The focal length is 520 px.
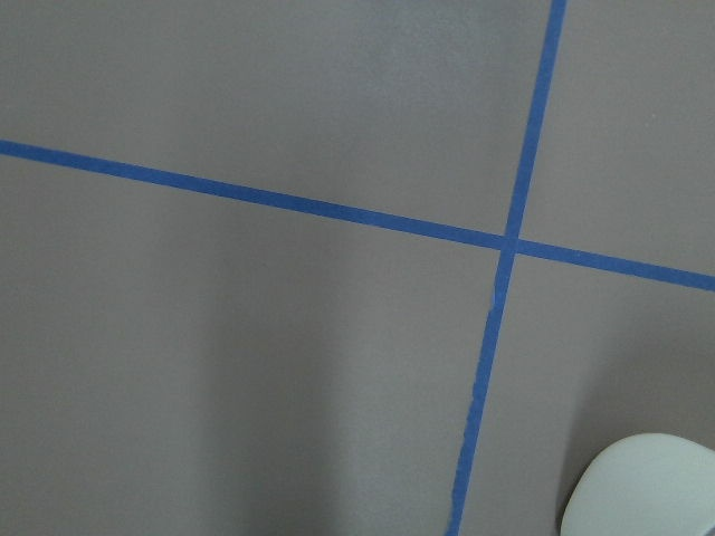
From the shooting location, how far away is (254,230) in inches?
14.16

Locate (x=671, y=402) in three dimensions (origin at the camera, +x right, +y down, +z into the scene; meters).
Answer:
(0.215, 0.094, 0.354)

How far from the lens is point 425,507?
361 millimetres

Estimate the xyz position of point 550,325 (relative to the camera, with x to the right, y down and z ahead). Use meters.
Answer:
(0.132, 0.041, 0.355)

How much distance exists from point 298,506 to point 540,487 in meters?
0.169

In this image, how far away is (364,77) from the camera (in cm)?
35.5

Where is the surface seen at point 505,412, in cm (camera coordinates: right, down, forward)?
(10.2, 10.1, 35.8)

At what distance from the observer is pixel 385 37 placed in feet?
1.160

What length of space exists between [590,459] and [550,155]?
211 millimetres

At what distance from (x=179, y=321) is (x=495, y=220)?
23.1 cm

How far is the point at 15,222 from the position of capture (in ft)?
1.197

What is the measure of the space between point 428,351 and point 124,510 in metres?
0.245

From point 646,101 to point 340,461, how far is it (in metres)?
0.325

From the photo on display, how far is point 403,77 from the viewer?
354mm

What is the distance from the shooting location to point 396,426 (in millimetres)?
360

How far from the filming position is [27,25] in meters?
0.361

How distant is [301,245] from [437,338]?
0.377 ft

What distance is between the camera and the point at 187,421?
36.4 cm
